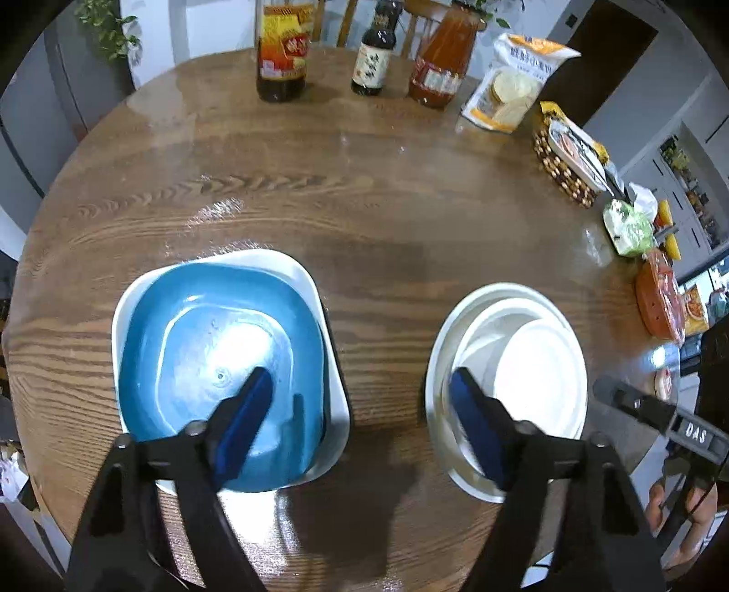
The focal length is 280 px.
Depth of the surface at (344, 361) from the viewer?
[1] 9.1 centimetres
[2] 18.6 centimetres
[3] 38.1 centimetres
2
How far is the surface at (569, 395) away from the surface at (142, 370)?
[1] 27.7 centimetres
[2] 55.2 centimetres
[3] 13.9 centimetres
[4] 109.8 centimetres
1
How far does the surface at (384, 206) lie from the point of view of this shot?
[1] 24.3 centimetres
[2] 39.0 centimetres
1
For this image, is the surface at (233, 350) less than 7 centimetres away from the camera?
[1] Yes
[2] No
2
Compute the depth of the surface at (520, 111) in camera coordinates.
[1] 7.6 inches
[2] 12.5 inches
2
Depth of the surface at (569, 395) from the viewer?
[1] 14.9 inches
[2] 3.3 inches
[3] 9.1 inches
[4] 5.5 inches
4
